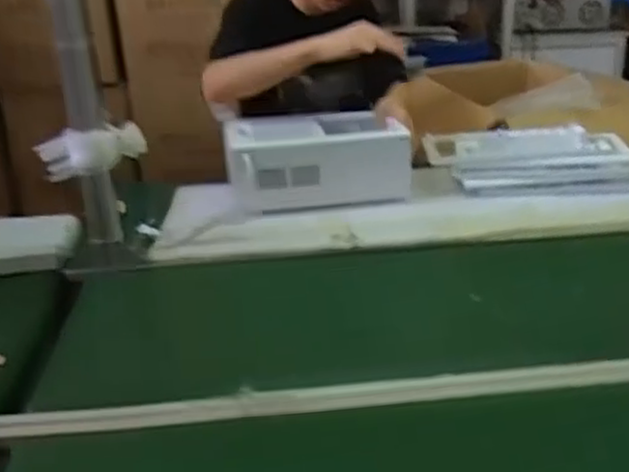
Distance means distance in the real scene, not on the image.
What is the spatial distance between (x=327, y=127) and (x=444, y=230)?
0.351m

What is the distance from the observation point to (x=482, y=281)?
136.6cm

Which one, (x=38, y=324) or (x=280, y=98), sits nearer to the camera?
(x=38, y=324)

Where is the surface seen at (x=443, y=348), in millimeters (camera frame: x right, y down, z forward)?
(250, 217, 1404)

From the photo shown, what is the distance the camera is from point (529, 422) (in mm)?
776

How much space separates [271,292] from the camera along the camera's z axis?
1.377 m

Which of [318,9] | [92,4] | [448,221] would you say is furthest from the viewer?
[92,4]

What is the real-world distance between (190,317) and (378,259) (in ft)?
1.229

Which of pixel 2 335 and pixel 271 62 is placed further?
pixel 271 62

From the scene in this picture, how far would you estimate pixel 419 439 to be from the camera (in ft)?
2.644

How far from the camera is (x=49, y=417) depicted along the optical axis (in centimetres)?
90.1

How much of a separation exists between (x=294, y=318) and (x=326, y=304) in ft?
0.223

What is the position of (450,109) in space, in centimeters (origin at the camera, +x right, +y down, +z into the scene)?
(34.7, -32.1, 185.3)

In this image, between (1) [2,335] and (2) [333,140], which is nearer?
(1) [2,335]

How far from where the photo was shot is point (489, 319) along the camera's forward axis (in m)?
1.374

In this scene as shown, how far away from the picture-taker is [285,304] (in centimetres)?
138.2

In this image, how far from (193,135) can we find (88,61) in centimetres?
119.2

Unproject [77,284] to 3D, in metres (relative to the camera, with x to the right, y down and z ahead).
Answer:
(-0.392, 0.081, 1.225)

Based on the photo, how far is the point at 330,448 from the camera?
2.649ft

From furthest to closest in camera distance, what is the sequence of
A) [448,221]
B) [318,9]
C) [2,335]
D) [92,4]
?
1. [92,4]
2. [318,9]
3. [448,221]
4. [2,335]

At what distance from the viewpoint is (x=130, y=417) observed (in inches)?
34.99

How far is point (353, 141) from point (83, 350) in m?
0.614

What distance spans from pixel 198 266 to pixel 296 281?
19.4cm
